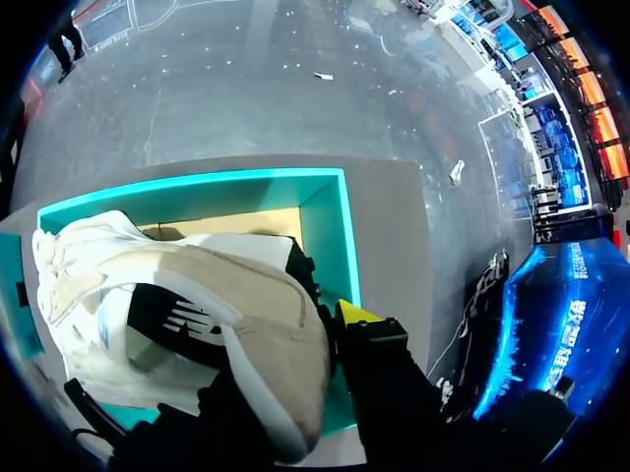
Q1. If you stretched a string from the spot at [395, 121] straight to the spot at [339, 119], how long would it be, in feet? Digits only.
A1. 1.8

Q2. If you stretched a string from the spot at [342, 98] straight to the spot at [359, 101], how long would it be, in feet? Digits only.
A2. 0.5

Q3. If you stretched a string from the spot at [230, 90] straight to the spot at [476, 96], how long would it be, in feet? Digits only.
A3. 13.5

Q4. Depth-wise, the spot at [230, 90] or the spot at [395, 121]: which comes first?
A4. spot at [230, 90]

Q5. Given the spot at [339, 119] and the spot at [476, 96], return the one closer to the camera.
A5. spot at [339, 119]

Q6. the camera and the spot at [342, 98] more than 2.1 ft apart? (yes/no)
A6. Yes

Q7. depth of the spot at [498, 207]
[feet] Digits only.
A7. 7.0

